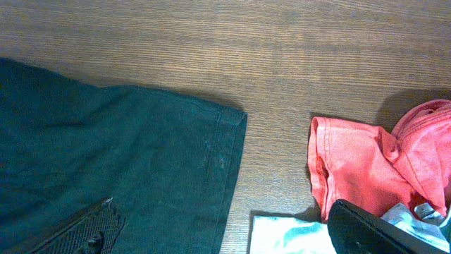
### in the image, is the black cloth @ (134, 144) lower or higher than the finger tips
In the image, the black cloth @ (134, 144) appears higher than the finger tips.

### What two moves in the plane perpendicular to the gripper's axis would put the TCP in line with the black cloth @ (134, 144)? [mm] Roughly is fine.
To center the black cloth @ (134, 144) on the tool axis, the gripper moves 98 mm left and 50 mm down.

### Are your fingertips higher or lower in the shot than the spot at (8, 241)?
The fingertips are higher in the shot.

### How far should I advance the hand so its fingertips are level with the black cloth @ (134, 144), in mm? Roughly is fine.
Projected onto the approach axis, the distance from the fingertips to the black cloth @ (134, 144) comes to 145 mm.

